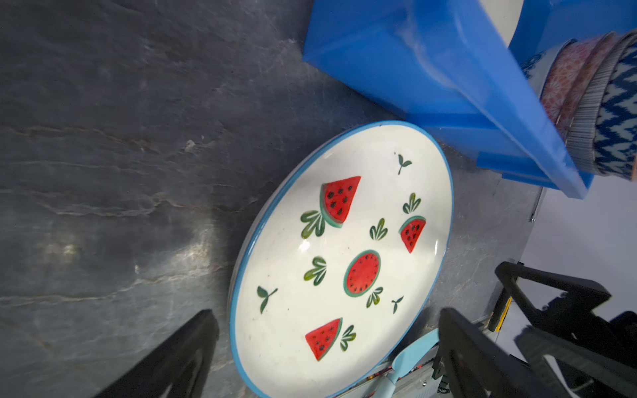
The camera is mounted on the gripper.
> A hand reaching in from which edge of the photo is more likely to knock the plastic bin seen at (423, 55), right or left?
Right
> When adding a border on one side to centre the plastic bin seen at (423, 55), which side is left without a border, right or left?
Left
